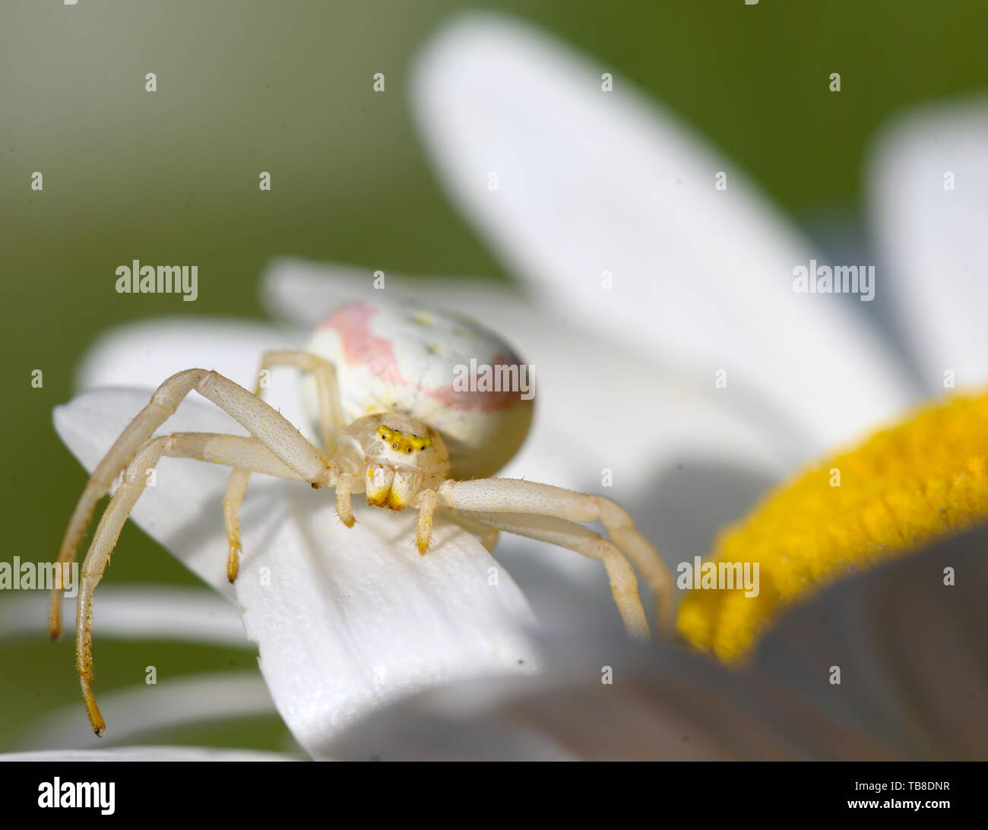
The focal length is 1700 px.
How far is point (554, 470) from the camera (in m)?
0.070
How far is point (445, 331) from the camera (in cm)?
5.1
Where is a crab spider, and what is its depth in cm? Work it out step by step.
Location: (369, 457)
Edges: (108, 457), (631, 521)
Size in pixels = √((631 − 108)² + (521 − 457)²) = 527 px
True size ≈ 1.6 cm
Depth = focal length × true size ÷ size in pixels = 1700 × 1.6 ÷ 527 = 5.2 cm
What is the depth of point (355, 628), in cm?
4.6
